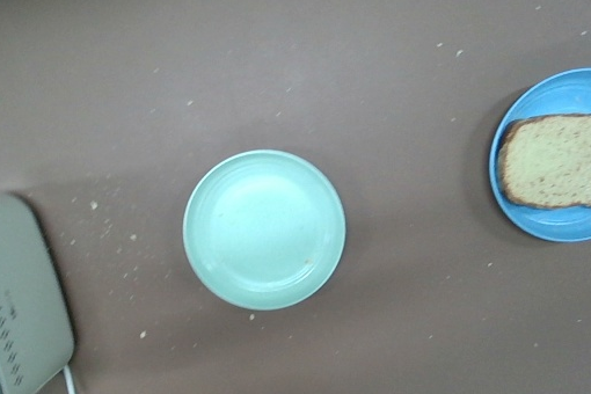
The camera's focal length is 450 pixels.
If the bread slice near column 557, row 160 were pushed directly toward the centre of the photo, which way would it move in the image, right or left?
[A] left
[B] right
[A]

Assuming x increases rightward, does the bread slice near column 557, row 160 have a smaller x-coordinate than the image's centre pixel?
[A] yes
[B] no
[B]

